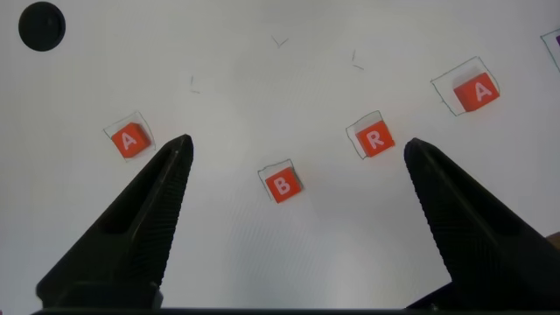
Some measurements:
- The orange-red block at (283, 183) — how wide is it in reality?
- The span of the orange-red block at (283, 183) from edge to edge is 1.3 inches.
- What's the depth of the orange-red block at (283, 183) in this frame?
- From the lens, the orange-red block at (283, 183) is about 12.0 inches away.
